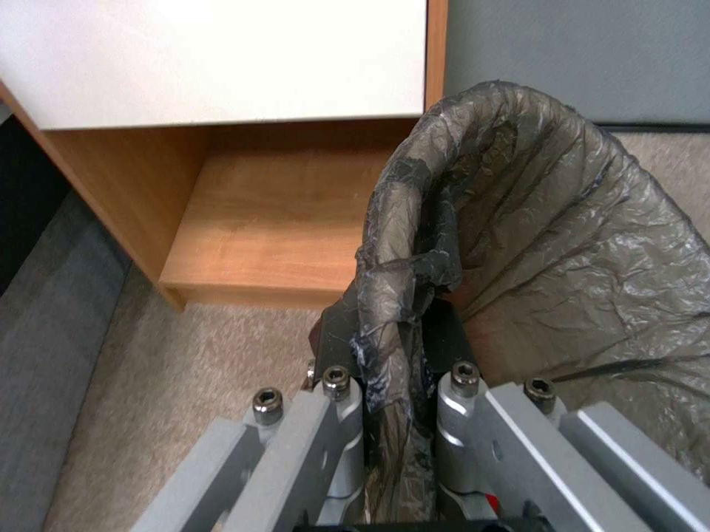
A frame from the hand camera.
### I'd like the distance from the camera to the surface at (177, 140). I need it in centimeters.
49.1cm

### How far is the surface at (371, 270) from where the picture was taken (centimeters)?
11.7cm

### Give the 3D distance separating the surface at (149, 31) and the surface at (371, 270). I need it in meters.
0.234m

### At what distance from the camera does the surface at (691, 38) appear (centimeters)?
49.7cm

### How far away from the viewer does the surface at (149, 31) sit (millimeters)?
249mm

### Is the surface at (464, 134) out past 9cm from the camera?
yes

